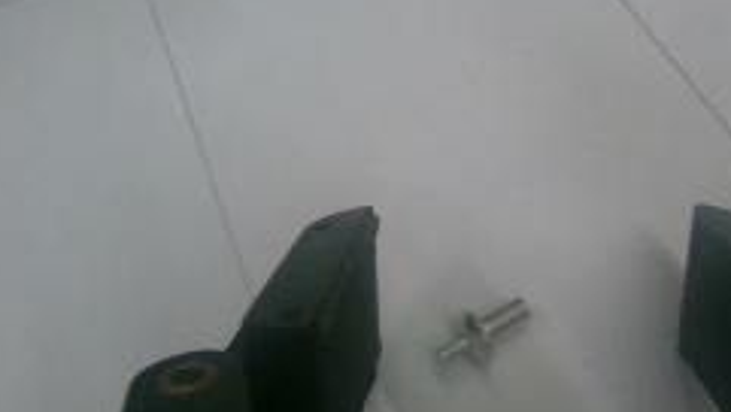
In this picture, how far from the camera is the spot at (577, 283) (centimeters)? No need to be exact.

I'd say 11 cm.

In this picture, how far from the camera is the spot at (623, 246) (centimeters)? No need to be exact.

I'd say 11 cm.

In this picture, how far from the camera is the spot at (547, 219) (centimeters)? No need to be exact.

I'd say 12 cm.

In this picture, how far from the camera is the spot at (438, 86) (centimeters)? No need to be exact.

I'd say 13 cm.

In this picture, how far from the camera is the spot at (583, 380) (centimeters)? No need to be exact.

I'd say 10 cm.

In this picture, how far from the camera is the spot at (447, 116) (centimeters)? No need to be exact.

I'd say 13 cm.

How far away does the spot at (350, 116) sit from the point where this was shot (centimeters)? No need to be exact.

The depth is 14 cm.

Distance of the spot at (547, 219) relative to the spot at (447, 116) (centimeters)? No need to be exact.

It's about 3 cm.

